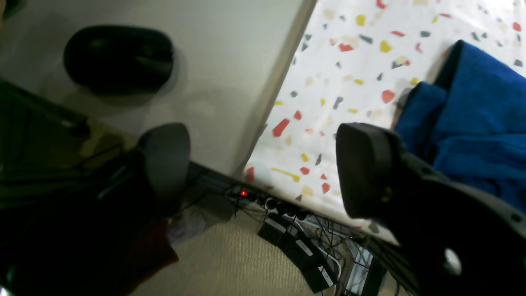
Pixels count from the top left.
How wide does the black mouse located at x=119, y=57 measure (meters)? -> Roughly 0.069 m.
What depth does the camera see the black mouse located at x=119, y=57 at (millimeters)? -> Roughly 213 mm.
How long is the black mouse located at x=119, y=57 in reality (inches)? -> Roughly 4.1 in.
